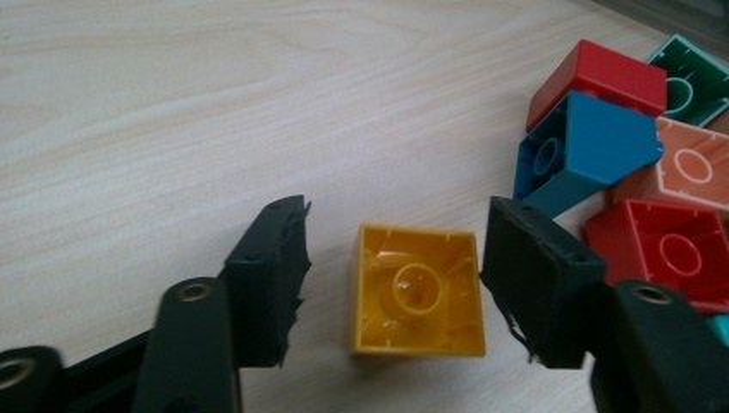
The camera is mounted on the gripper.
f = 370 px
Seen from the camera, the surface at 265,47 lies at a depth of 14.8 centimetres.
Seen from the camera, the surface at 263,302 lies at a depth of 6.8 centimetres.
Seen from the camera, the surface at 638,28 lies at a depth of 18.6 centimetres.
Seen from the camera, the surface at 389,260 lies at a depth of 10.8 centimetres.
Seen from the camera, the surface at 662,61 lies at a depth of 14.4 centimetres.
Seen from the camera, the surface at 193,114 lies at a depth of 13.2 centimetres.
